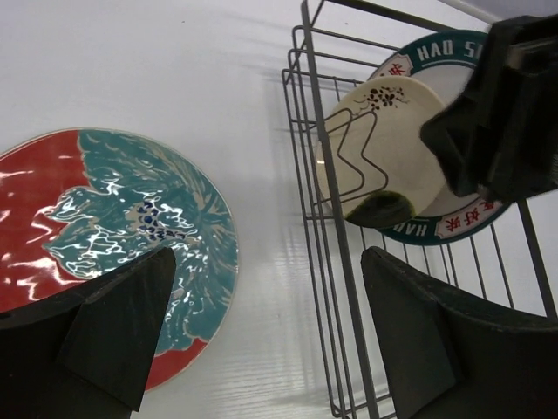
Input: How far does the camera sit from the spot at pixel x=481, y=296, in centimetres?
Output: Roughly 46.6 cm.
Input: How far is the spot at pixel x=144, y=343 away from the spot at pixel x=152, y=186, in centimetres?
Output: Roughly 20.5 cm in a straight line.
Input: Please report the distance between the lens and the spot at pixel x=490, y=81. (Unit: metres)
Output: Estimated at 0.169 m.
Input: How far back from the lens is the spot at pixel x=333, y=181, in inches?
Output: Roughly 10.0 in from the viewpoint.
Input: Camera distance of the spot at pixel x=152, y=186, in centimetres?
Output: The spot at pixel x=152, y=186 sits about 29.8 cm away.
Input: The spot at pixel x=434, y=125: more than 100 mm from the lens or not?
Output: Yes.
